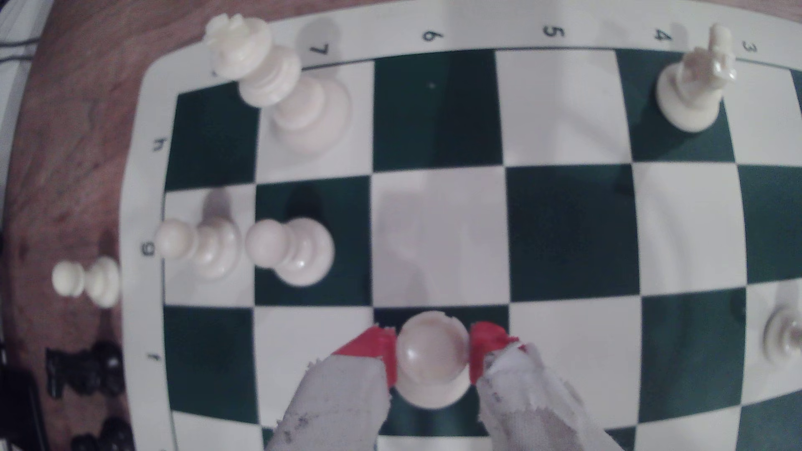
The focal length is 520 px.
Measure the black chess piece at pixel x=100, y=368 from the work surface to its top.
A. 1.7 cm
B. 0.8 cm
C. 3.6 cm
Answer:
C. 3.6 cm
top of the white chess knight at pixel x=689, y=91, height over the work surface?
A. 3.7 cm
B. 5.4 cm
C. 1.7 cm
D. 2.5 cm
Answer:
A. 3.7 cm
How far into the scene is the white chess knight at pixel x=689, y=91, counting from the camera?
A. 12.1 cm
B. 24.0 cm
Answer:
A. 12.1 cm
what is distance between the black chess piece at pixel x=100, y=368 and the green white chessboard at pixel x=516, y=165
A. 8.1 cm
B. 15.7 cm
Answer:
B. 15.7 cm
